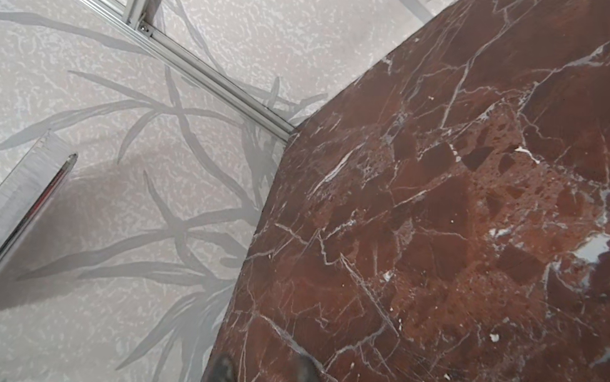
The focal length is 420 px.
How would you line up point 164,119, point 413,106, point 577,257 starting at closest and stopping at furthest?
point 577,257 < point 413,106 < point 164,119

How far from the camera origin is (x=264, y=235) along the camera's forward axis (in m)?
0.728

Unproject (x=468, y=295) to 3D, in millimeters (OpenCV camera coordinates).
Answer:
(115, 68, 333)

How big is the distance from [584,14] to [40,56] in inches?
30.85

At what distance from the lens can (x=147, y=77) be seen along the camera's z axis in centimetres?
79.6

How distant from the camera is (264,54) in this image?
30.89 inches

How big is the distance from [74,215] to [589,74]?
690 millimetres

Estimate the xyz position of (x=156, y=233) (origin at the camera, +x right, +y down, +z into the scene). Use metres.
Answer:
(-0.267, 0.069, 0.736)

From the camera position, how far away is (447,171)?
0.415m

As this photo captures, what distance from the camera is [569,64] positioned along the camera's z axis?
0.354 meters

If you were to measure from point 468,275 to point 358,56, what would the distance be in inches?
18.46

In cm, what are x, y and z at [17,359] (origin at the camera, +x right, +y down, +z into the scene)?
(-40.8, 22.1, 58.6)

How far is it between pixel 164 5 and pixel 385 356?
67.7 cm

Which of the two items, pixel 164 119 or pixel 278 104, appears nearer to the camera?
pixel 164 119

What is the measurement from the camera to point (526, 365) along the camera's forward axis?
0.278m

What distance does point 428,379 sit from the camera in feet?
1.078

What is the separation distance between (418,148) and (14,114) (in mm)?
637

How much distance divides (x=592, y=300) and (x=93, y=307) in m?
0.637

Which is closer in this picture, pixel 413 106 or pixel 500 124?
pixel 500 124

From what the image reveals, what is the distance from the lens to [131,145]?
0.746 meters

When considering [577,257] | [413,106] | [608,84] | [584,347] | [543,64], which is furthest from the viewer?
[413,106]

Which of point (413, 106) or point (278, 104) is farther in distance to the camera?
point (278, 104)

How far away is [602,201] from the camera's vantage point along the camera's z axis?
284mm
